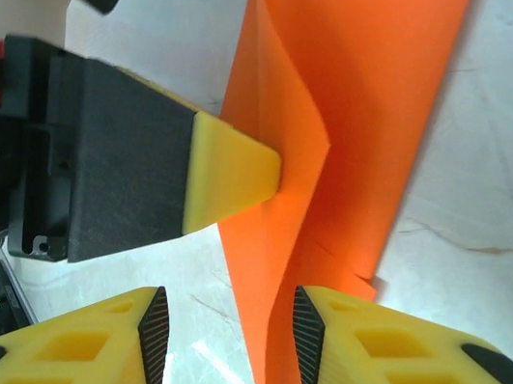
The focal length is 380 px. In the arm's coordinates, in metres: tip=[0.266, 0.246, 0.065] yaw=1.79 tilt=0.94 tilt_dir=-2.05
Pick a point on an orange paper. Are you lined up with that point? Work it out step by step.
Orange paper: at (346, 45)
Spot straight below the gripper: (347, 272)
Gap right in the image ≈ 0.004 m
Gap up in the image ≈ 0.078 m
Image right, in the arm's axes = (cos(yaw), sin(yaw)) = (cos(1.79), sin(1.79)) = (-0.217, 0.976)
Image up, in the arm's axes = (-sin(yaw), cos(yaw)) = (-0.976, -0.217)
Move = gap right · image right + gap up · image up = 0.004 · (-0.217, 0.976) + 0.078 · (-0.976, -0.217) = (-0.077, -0.013) m
Goal = tip + move = (0.266, 0.246) + (-0.077, -0.013) = (0.189, 0.233) m
Length of the move = √((-0.077)² + (-0.013)²) = 0.078 m
Lined up (within 0.02 m)? 0.078 ≥ 0.02, so no
